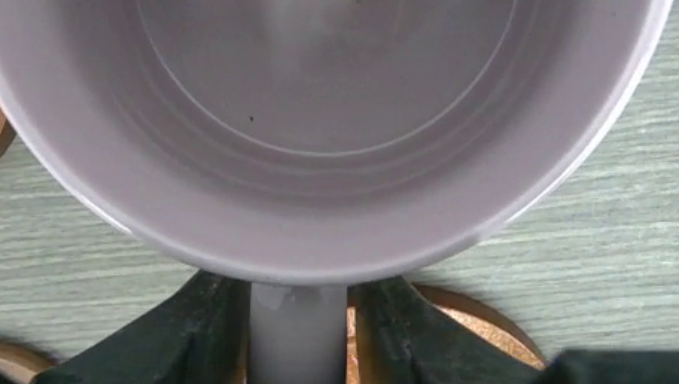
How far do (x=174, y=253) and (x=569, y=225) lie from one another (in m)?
0.135

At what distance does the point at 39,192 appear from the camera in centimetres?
19.2

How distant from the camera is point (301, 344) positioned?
107 mm

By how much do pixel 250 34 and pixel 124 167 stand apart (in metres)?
0.059

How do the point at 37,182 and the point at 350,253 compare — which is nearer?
the point at 350,253

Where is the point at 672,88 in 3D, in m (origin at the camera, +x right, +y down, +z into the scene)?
(0.089, -0.028, 0.175)

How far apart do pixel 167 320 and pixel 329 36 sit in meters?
0.075

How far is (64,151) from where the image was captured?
84 mm

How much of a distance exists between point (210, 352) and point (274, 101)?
6.5cm

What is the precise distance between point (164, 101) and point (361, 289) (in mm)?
49

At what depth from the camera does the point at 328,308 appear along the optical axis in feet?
0.349

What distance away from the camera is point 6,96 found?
8.1 cm

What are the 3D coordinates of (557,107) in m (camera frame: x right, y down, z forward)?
(0.029, -0.011, 0.087)

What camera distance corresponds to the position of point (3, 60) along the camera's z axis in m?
0.081

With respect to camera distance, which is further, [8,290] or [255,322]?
[8,290]

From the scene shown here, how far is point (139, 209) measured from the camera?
0.087 m

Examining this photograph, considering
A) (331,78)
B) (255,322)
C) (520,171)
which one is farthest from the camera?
(331,78)

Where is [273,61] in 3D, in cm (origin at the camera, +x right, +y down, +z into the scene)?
(-1.5, -2.8, 14.0)

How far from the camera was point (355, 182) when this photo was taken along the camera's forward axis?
107mm

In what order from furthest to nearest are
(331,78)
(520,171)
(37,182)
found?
(37,182)
(331,78)
(520,171)

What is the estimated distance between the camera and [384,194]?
0.098 meters

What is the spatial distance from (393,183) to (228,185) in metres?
0.026

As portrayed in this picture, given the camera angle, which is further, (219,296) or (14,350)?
(14,350)
